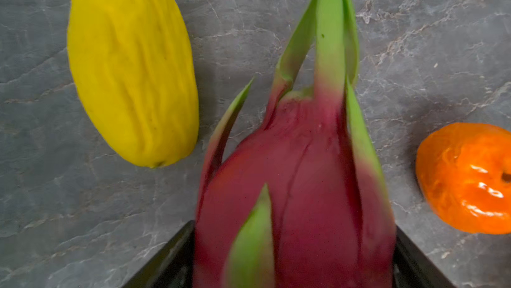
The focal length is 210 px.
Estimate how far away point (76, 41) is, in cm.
10.1
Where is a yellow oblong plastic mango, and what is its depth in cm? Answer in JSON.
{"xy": [128, 43], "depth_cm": 10.1}
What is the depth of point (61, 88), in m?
0.143
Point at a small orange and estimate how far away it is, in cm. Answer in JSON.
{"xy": [469, 156], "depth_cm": 11.7}
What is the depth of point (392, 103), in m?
0.158
